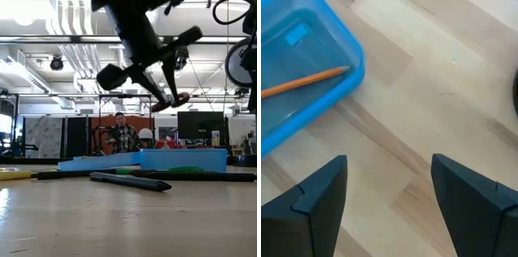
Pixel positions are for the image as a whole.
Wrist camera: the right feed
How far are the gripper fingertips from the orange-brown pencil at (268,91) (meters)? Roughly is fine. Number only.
0.19
